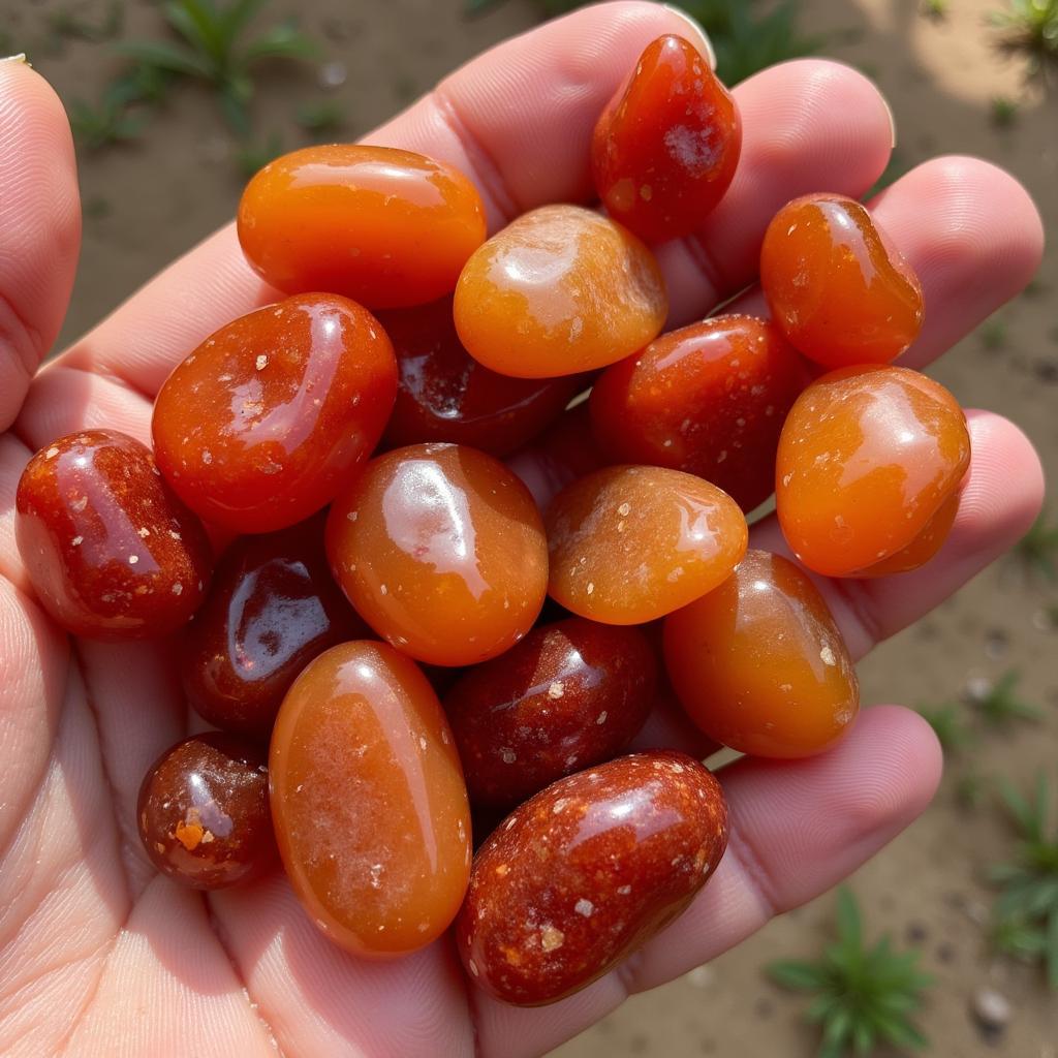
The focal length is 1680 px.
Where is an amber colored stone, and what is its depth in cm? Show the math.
Pixel: (370, 801)
Endpoints: (347, 645), (394, 954)
Apparent size = √((394 − 347)² + (954 − 645)²) = 313 px
Real size ≈ 3.2 cm
Distance from the camera = focal length × real size / apparent size = 1680 × 3.2 / 313 = 17.2 cm
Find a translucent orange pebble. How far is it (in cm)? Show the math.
Pixel: (361, 224)
Endpoints: (238, 216), (484, 230)
Apparent size = √((484 − 238)² + (230 − 216)²) = 246 px
Real size ≈ 2.7 cm
Distance from the camera = focal length × real size / apparent size = 1680 × 2.7 / 246 = 18.4 cm
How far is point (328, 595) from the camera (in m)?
0.184
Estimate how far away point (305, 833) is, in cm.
17.2
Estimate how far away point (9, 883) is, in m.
0.175
